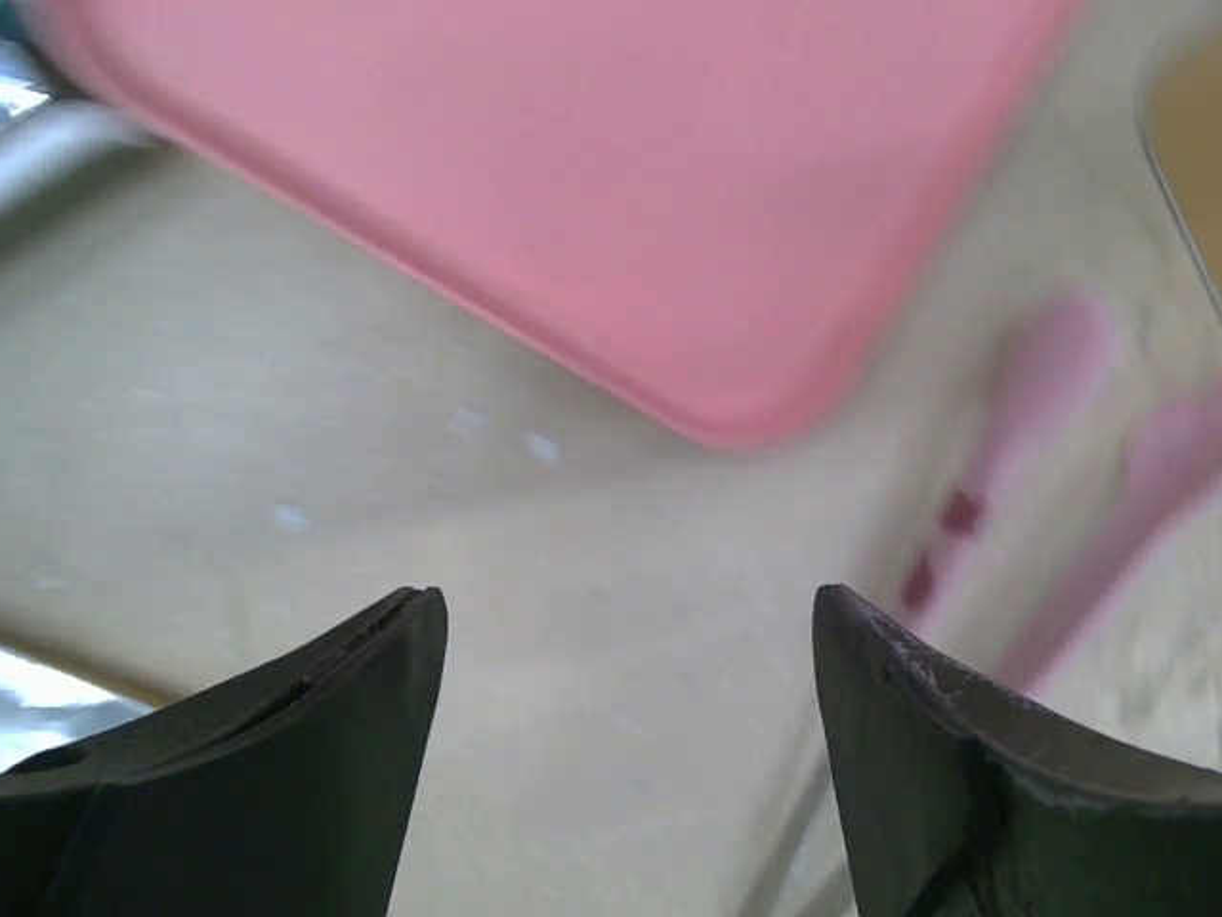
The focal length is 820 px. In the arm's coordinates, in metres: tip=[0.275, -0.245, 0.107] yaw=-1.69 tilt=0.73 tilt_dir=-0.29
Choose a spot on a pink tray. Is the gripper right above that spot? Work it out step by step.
Pink tray: at (665, 176)
Where the gripper would land: (593, 517)
Gap right in the picture ≈ 0.020 m
Gap up in the picture ≈ 0.096 m
Picture right, in the arm's axes = (cos(yaw), sin(yaw)) = (cos(-1.69), sin(-1.69)) = (-0.119, -0.993)
Picture up, in the arm's axes = (-sin(yaw), cos(yaw)) = (0.993, -0.119)
Move = gap right × picture right + gap up × picture up = 0.020 × (-0.119, -0.993) + 0.096 × (0.993, -0.119) = (0.093, -0.031) m
New position = tip + move = (0.275, -0.245) + (0.093, -0.031) = (0.368, -0.276) m
Length of the move = √(0.093² + (-0.031)²) = 0.098 m
Lined up (within 0.02 m)? 0.098 ≥ 0.02, so no
